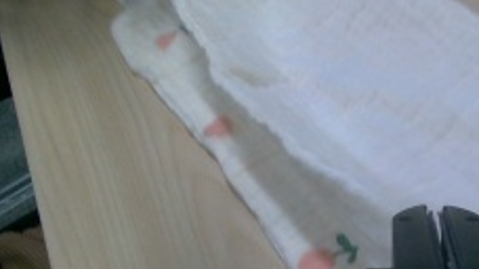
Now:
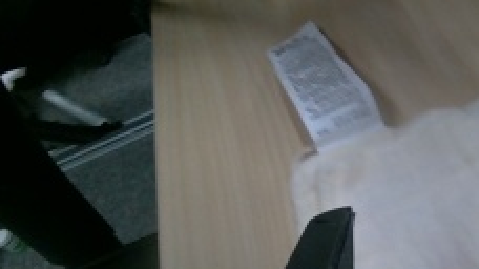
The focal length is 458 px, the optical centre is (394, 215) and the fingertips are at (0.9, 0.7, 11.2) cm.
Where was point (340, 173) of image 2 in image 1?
[149, 27]
